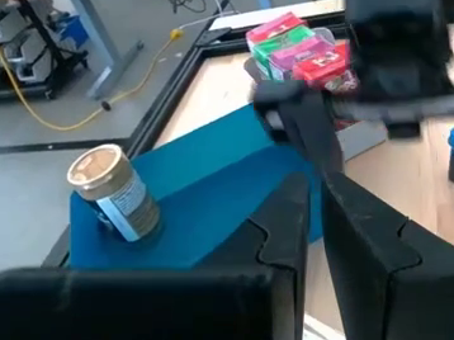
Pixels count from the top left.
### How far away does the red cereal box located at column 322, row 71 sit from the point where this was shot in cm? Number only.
42.6

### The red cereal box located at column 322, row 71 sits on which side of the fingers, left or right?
right

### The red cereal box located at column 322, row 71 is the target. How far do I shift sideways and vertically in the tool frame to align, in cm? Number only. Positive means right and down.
3.5, 4.4

